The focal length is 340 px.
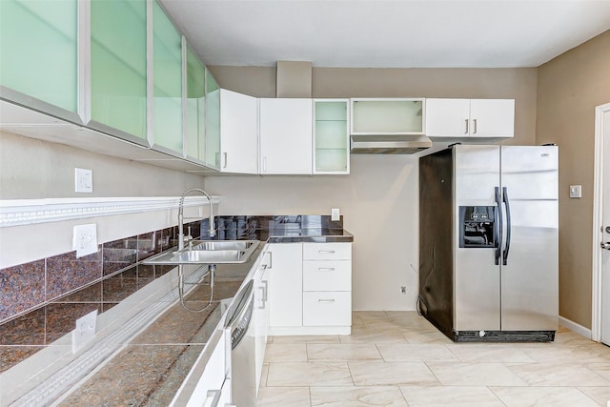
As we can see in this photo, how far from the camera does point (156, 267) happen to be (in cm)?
184

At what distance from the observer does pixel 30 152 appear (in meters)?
1.22

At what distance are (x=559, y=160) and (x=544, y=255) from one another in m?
1.02

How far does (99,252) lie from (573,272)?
12.3 ft

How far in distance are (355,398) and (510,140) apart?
3.06 m

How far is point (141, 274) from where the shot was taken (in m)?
1.68

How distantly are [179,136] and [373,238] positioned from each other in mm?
2355

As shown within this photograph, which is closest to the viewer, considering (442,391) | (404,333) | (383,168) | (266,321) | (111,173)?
(111,173)

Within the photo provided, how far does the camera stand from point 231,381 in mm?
1149

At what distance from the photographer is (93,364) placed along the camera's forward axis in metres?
0.77

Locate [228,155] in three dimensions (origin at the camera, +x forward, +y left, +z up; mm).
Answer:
(2883, 651, 404)

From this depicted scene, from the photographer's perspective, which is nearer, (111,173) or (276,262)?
(111,173)

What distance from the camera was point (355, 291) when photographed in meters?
3.59

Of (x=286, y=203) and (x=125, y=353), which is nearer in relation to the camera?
(x=125, y=353)

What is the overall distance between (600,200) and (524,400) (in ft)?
5.97

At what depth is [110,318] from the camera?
3.52 ft

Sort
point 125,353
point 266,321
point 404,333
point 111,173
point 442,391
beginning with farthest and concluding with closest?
point 404,333
point 266,321
point 442,391
point 111,173
point 125,353

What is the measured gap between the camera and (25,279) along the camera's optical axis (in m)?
1.14

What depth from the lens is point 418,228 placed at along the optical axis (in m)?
3.60

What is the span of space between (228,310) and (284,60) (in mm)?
2799

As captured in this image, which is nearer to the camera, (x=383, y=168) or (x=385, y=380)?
(x=385, y=380)

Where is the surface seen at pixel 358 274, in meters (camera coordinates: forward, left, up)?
(3.59, -0.57, -0.75)

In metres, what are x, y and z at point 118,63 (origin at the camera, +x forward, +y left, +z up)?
(1.19, 0.65, 0.49)
